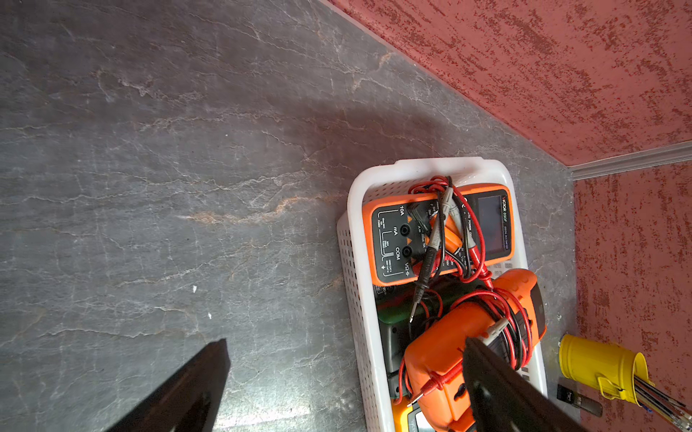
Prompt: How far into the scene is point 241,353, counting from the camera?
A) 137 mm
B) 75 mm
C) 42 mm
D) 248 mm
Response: D)

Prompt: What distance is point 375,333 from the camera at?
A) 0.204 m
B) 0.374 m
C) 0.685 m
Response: A)

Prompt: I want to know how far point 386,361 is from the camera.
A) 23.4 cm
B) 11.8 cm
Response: A)

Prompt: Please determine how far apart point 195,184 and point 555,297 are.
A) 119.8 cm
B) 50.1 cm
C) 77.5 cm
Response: C)

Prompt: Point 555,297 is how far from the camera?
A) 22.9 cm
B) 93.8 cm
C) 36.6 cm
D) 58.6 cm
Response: D)

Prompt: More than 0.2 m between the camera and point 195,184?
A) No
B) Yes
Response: B)

